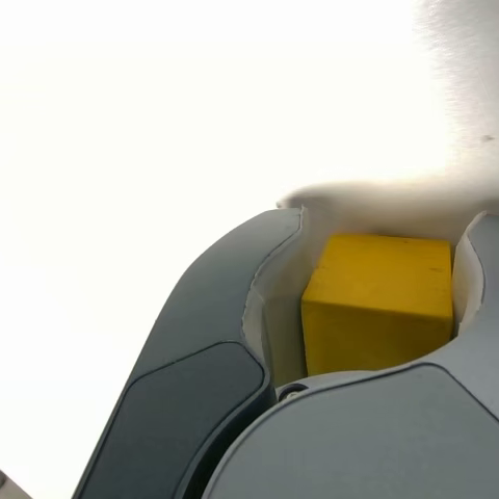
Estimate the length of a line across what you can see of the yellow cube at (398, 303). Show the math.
Real span ≈ 4.0 cm
Endpoints: (301, 305), (452, 302)
Span in the image = √((452 - 301)² + (305 - 302)²) = 151 px
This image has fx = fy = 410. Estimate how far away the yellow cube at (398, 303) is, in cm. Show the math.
Distance from the camera = focal length × real span / span in the image = 410 × 4.0 / 151 = 10.9 cm
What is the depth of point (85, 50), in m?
0.139
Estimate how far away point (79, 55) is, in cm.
14.1
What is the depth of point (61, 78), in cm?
14.8
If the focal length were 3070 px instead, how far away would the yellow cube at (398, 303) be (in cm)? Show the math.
Distance from the camera = focal length × real span / span in the image = 3070 × 4.0 / 151 = 81.3 cm
